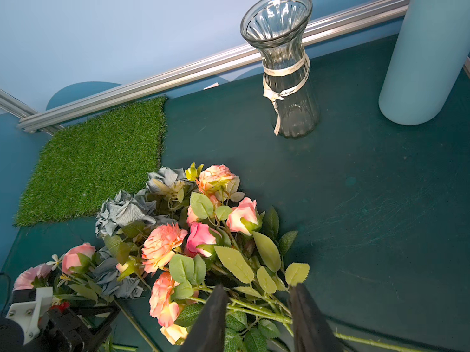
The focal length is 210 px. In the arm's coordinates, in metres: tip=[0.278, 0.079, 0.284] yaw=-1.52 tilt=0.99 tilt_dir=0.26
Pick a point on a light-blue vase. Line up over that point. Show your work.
Light-blue vase: pixel (425, 66)
Spot straight below the gripper: (312, 304)
Offset right in the image: about 0.193 m
Offset up in the image: about 0.272 m
Image right, in the arm's axes = (cos(yaw), sin(yaw)) = (cos(-1.52), sin(-1.52)) = (0.051, -0.999)
Image up, in the arm's axes = (-sin(yaw), cos(yaw)) = (0.999, 0.051)
Move = offset right * image right + offset up * image up = 0.193 * (0.051, -0.999) + 0.272 * (0.999, 0.051) = (0.282, -0.179) m
New position = tip + move = (0.278, 0.079) + (0.282, -0.179) = (0.560, -0.100) m
Distance to move = sqrt(0.282^2 + (-0.179)^2) = 0.334 m
Already lined up (within 0.02 m)? 0.334 >= 0.02, so no
